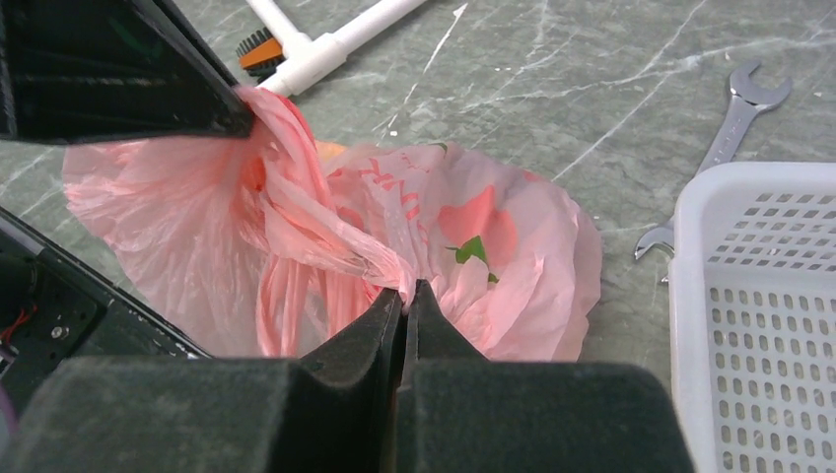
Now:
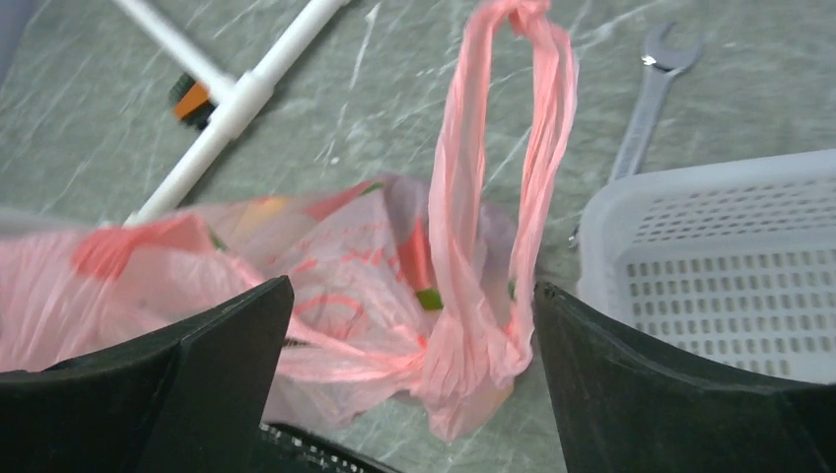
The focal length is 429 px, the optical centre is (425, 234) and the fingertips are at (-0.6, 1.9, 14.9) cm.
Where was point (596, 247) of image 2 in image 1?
[695, 231]
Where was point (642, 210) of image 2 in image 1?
[741, 208]
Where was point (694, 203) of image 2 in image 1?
[795, 212]
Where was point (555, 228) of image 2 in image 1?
[619, 237]
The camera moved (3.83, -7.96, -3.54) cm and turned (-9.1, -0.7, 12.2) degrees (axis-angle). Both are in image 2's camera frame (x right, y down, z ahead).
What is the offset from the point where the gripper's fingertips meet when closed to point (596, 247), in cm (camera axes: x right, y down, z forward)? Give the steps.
Match in image 1: (695, 231)
Lens distortion: small
Corrected for the turn = (695, 231) rotated by (9.1, 0.7, -12.2) degrees = (695, 102)
Disparity in y = 102 - 247 = -145 px
Pixels from centre = 102 - 234 = -132 px
Depth = (focal length * move down - pixels from centre * move ahead) / disparity = (429 * (-7.96) - (-132) * (-3.54)) / (-145) = (-3414.84 - 467.28) / (-145) = -3882.12 / (-145) = 26.8 cm
Right of the camera = (x - centre x) * depth / focal length = (596 - 425) * 26.8 / 429 = 10.7 cm
Down from the camera = (y - centre y) * depth / focal length = (247 - 234) * 26.8 / 429 = 0.8 cm
Offset = (right, down, depth) - fingertips = (10.7, 0.8, 26.8) - (-0.6, 1.9, 14.9) = (11.3, -1.1, 11.9) cm
Between the fingers? no
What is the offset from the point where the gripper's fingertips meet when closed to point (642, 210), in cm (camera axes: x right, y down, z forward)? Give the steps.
Match in image 1: (741, 208)
Lens distortion: small
Corrected for the turn = (741, 208) rotated by (9.1, 0.7, -12.2) degrees = (740, 68)
Disparity in y = 68 - 210 = -142 px
Pixels from centre = 68 - 234 = -166 px
Depth = (focal length * move down - pixels from centre * move ahead) / disparity = (429 * (-7.96) - (-166) * (-3.54)) / (-142) = (-3414.84 - 587.64) / (-142) = -4002.48 / (-142) = 28.2 cm
Right of the camera = (x - centre x) * depth / focal length = (642 - 425) * 28.2 / 429 = 14.3 cm
Down from the camera = (y - centre y) * depth / focal length = (210 - 234) * 28.2 / 429 = -1.6 cm
Offset = (right, down, depth) - fingertips = (14.3, -1.6, 28.2) - (-0.6, 1.9, 14.9) = (14.9, -3.5, 13.3) cm
Between the fingers? no
